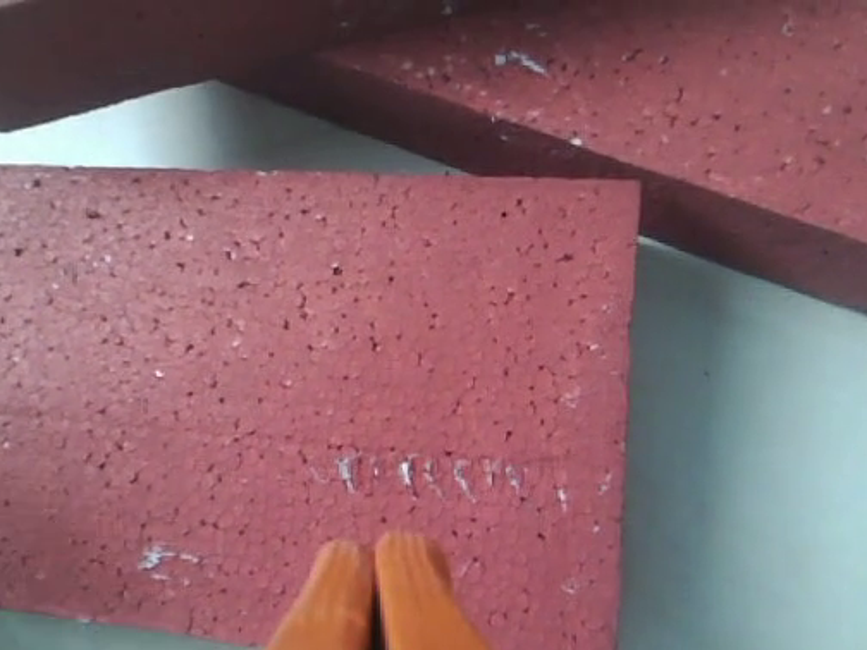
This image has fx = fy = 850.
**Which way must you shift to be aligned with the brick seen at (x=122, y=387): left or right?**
It's left for the brick seen at (x=122, y=387).

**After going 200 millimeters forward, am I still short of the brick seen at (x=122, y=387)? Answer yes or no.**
no

